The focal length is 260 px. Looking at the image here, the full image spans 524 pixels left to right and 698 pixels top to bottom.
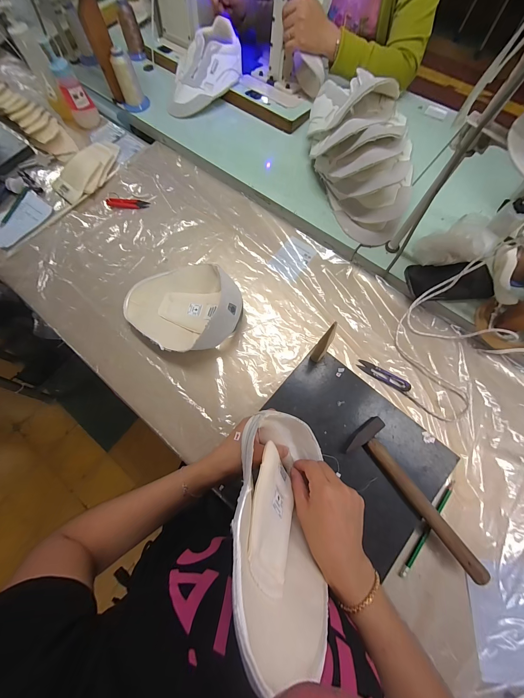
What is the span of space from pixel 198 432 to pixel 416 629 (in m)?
0.44

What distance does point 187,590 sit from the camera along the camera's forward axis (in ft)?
0.77

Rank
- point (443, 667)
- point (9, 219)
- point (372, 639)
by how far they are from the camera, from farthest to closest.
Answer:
1. point (9, 219)
2. point (443, 667)
3. point (372, 639)

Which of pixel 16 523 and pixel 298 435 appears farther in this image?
pixel 16 523

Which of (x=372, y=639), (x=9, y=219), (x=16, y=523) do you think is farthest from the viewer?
(x=16, y=523)

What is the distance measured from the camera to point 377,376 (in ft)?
1.64

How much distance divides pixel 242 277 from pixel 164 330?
20.1 centimetres

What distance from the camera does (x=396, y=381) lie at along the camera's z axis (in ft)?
1.62

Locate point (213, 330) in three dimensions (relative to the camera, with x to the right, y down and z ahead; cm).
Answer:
(-8.6, -3.3, 46.9)

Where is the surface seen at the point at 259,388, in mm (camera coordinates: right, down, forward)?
(-5, 76, 501)

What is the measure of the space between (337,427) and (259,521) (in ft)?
0.78

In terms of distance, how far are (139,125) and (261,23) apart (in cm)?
44.9

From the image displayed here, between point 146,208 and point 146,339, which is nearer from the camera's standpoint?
point 146,339

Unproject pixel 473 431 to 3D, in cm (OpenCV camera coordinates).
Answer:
(37.5, 14.6, 46.6)

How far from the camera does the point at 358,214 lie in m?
0.55

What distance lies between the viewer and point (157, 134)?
2.357ft

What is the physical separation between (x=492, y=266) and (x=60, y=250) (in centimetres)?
94.6

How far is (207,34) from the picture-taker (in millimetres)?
672

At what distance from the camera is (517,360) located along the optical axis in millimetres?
492

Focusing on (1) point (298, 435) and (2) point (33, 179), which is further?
(2) point (33, 179)

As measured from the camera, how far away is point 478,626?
15.14 inches

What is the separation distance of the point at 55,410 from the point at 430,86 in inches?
105.48

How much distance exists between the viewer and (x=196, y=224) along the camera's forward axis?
2.064 feet
